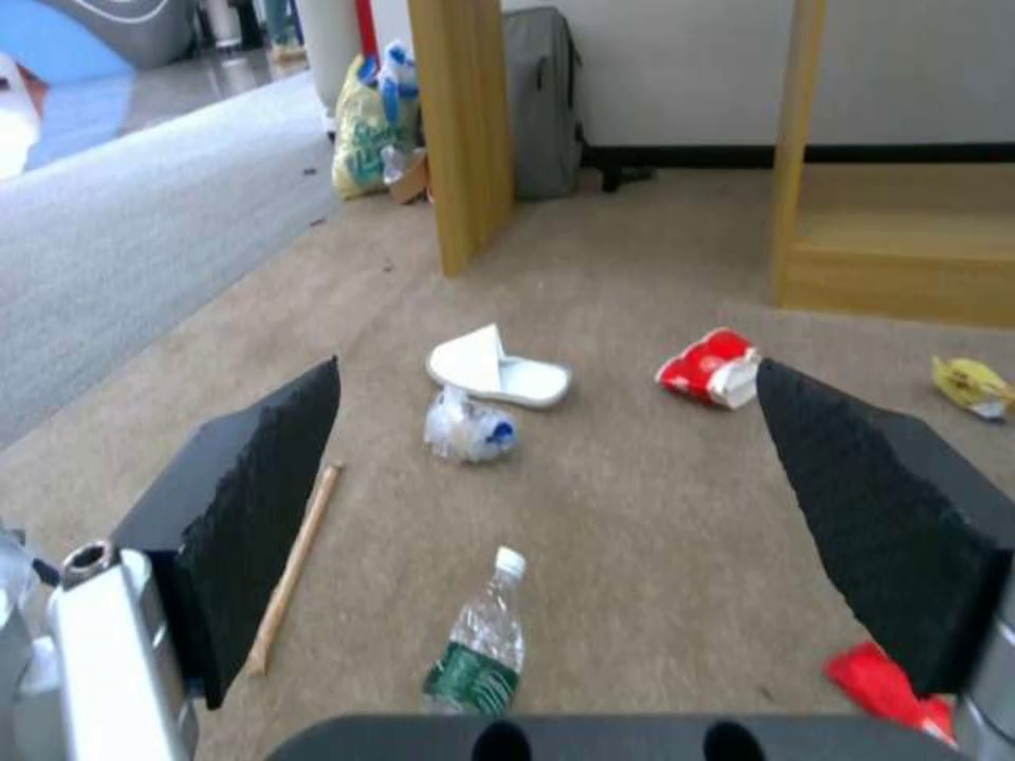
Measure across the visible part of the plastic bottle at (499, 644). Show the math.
True span ≈ 8.0 cm
Opposite edges: (457, 622), (524, 657)
Span in pixels = sqrt((524 - 457)^2 + (657 - 622)^2) = 76 px
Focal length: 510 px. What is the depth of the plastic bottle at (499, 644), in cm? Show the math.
Distance from the camera = focal length * true span / span in pixels = 510 * 8.0 / 76 = 53.7 cm
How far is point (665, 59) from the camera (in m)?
1.424
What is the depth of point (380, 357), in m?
0.978
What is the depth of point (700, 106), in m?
1.433
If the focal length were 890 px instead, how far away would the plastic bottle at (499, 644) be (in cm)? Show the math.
Distance from the camera = focal length * true span / span in pixels = 890 * 8.0 / 76 = 93.7 cm
